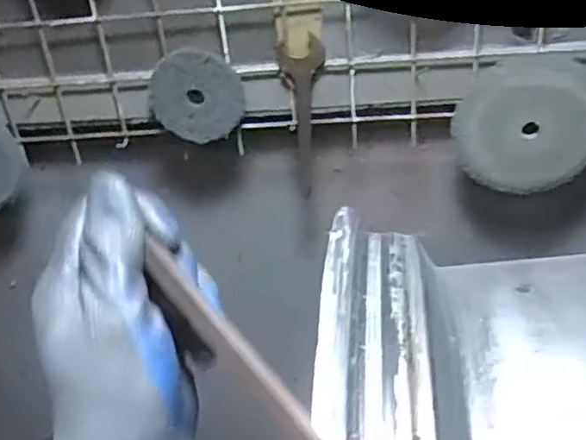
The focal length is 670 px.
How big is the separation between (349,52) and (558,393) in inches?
14.13

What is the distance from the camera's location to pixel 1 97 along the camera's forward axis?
24.18 inches

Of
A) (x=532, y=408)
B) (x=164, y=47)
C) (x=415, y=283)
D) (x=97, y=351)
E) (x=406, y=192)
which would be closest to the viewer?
(x=97, y=351)

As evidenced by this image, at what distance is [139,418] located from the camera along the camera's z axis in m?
0.27

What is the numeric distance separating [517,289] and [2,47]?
48.5 centimetres

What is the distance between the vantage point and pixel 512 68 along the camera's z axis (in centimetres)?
55.5

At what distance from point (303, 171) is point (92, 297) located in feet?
1.26

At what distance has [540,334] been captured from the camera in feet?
1.06

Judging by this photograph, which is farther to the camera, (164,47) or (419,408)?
(164,47)

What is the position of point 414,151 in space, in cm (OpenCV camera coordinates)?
(11.9, -6.8, 65.7)

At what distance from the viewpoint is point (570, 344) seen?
1.031ft

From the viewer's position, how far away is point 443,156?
2.138 feet

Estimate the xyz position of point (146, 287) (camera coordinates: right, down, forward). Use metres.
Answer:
(-0.063, 0.029, 0.287)

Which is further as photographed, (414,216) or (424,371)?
(414,216)

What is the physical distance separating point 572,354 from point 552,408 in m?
0.03

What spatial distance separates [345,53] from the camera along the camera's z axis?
1.871ft

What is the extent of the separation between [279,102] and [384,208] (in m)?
0.18

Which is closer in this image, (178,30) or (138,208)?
(138,208)

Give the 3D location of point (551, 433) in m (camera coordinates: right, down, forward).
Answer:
(0.109, 0.090, 0.280)

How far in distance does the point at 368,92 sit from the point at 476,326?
0.977ft

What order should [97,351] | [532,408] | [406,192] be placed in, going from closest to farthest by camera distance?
[97,351] < [532,408] < [406,192]

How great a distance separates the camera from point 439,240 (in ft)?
2.35

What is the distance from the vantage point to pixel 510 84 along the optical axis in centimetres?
56.1
